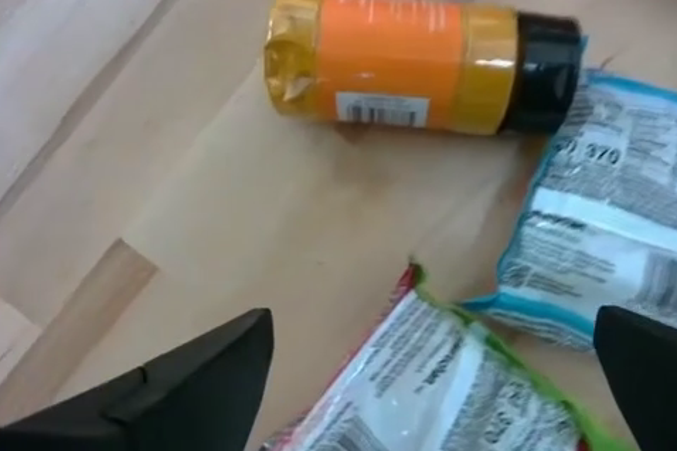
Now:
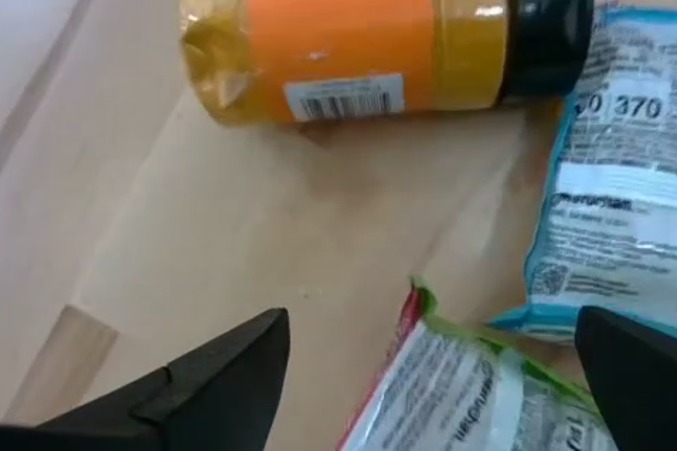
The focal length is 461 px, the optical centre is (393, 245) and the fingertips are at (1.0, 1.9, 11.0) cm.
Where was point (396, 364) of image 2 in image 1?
[389, 319]
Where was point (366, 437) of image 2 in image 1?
[358, 371]
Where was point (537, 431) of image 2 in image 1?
[488, 387]
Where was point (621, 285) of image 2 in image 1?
[568, 287]
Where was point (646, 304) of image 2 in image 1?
[586, 305]
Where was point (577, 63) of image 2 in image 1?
[561, 112]
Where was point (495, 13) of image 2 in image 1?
[506, 65]
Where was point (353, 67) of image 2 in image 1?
[392, 88]
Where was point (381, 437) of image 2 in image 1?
[370, 372]
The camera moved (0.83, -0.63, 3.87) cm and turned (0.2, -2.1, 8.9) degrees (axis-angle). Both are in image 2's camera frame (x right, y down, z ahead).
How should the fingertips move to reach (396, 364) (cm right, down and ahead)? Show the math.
In image 1: (389, 319)
Lens distortion: small
Without the rotation = (389, 319) rotated by (-0.2, 2.1, -8.9) degrees = (417, 319)
Parallax in y = 319 - 364 = -45 px
Pixels from centre = 319 - 245 = 74 px
Depth = (focal length * move down - pixels from centre * move ahead) / parallax = (461 * (-0.63) - 74 * 3.87) / (-45) = (-290.43 - 286.38) / (-45) = -576.81 / (-45) = 12.8 cm
Right of the camera = (x - centre x) * depth / focal length = (396 - 393) * 12.8 / 461 = 0.1 cm
Down from the camera = (y - centre y) * depth / focal length = (364 - 245) * 12.8 / 461 = 3.3 cm
From the fingertips = (right, down, depth) - fingertips = (0.1, 3.3, 12.8) - (1.0, 1.9, 11.0) = (-0.9, 1.4, 1.8) cm
Would closing now pinch that exact spot? no
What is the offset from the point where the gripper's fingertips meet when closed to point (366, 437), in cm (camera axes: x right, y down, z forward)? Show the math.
In image 1: (358, 371)
Lens distortion: small
Without the rotation = (358, 371) rotated by (-0.2, 2.1, -8.9) degrees = (395, 375)
Parallax in y = 375 - 437 = -62 px
Pixels from centre = 375 - 245 = 130 px
Depth = (focal length * move down - pixels from centre * move ahead) / parallax = (461 * (-0.63) - 130 * 3.87) / (-62) = (-290.43 - 503.1) / (-62) = -793.53 / (-62) = 12.8 cm
Right of the camera = (x - centre x) * depth / focal length = (366 - 393) * 12.8 / 461 = -0.7 cm
Down from the camera = (y - centre y) * depth / focal length = (437 - 245) * 12.8 / 461 = 5.3 cm
From the fingertips = (right, down, depth) - fingertips = (-0.7, 5.3, 12.8) - (1.0, 1.9, 11.0) = (-1.7, 3.4, 1.8) cm
Would closing now pinch that exact spot? no
